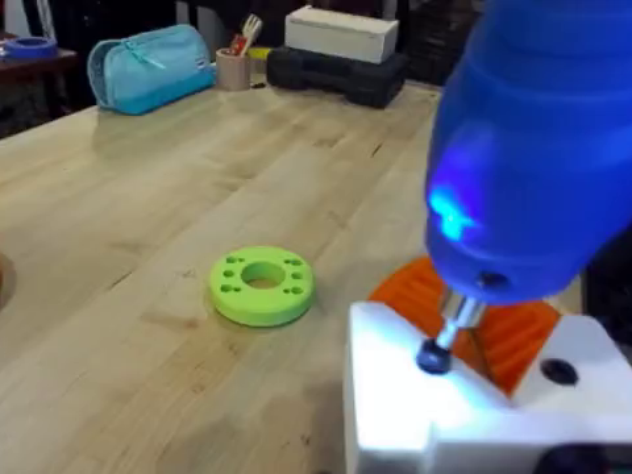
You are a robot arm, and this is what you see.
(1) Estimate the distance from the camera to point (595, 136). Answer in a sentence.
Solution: The estimated depth of point (595, 136) from the camera is 7.9 cm.
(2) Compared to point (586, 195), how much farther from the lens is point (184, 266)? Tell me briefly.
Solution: The range offset of point (184, 266) beyond point (586, 195) is 35.8 cm.
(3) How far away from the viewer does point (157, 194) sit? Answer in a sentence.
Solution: The distance from the camera to point (157, 194) comes out to 54.5 cm.
